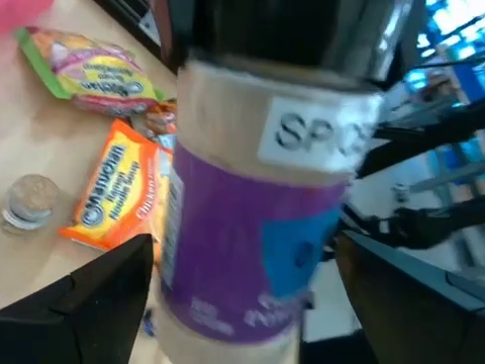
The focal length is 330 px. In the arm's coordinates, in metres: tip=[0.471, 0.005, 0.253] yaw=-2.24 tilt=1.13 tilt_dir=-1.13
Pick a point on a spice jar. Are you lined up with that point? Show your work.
Spice jar: at (250, 222)
Where the gripper would land, going straight down: (14, 337)
Gap right in the picture ≈ -0.026 m, after correcting for the viewing angle (in raw pixels, the point is right of the landing spot)
Gap up in the picture ≈ -0.012 m, after correcting for the viewing angle (in raw pixels, the point is above the landing spot)
Picture right, in the arm's axes = (cos(yaw), sin(yaw)) = (cos(-2.24), sin(-2.24)) = (-0.620, -0.784)
Picture up, in the arm's axes = (-sin(yaw), cos(yaw)) = (0.784, -0.620)
Move = gap right × picture right + gap up × picture up = -0.026 × (-0.620, -0.784) + (-0.012) × (0.784, -0.620) = (0.007, 0.028) m
Target = tip + move = (0.471, 0.005) + (0.007, 0.028) = (0.478, 0.033) m
Length of the move = √(0.007² + 0.028²) = 0.029 m
Lined up (within 0.02 m)? 0.029 ≥ 0.02, so no
